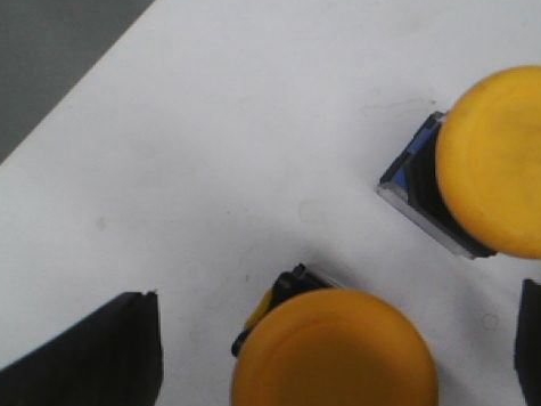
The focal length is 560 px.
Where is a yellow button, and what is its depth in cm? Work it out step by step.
Position in the image: (335, 387)
Edges: (231, 392), (436, 392)
Size in pixels = 436 - 231 = 205 px
True size ≈ 3.8 cm
Distance = focal length · true size / size in pixels = 560 · 3.8 / 205 = 10.4 cm
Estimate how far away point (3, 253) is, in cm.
17.6
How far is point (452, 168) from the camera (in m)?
0.111
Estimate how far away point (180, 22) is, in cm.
18.6
